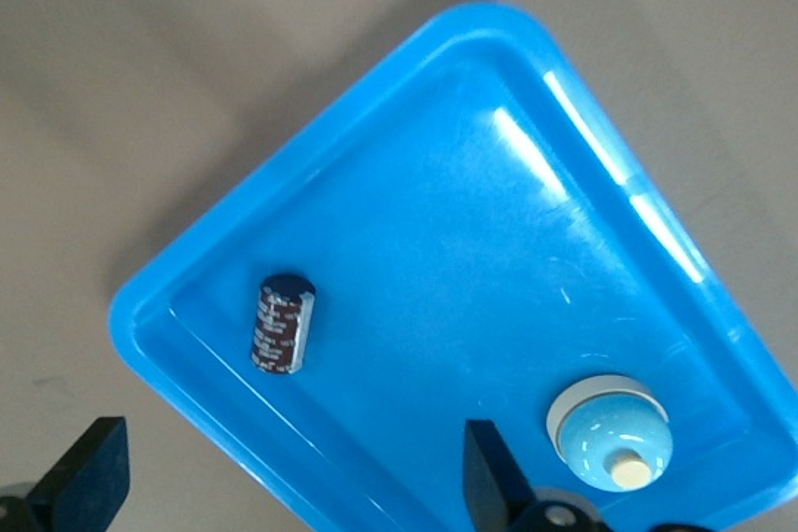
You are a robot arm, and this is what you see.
A gripper closing on the dark brown cylindrical electrolytic capacitor needs an opening of about 27 millimeters.
Along the camera's viewing axis, the tray is 299 millimeters out.
The camera sees the dark brown cylindrical electrolytic capacitor at a depth of 286 millimeters.
The true length of the dark brown cylindrical electrolytic capacitor, not its pixel size, is 52 millimeters.
